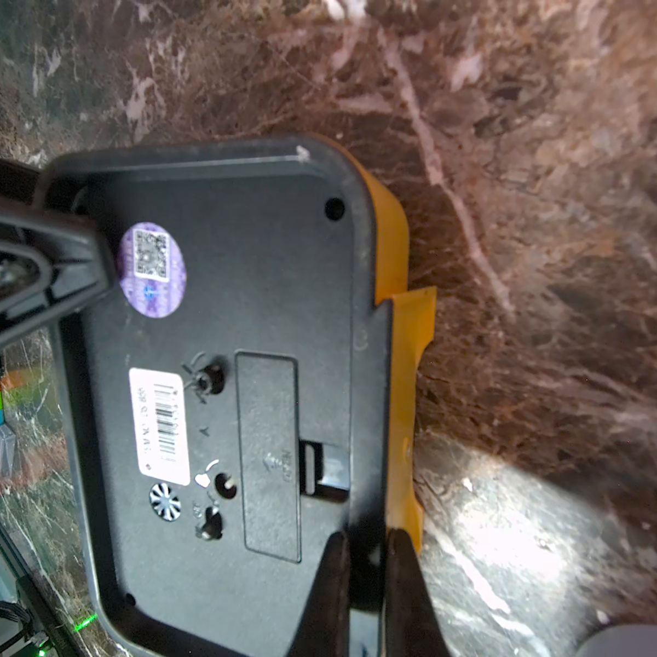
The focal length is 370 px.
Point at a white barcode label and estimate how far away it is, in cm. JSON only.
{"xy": [159, 425], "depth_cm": 11.7}
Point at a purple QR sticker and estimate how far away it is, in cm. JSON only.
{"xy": [151, 268], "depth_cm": 10.9}
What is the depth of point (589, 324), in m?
0.092
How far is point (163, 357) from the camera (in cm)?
11.2
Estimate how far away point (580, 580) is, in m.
0.103
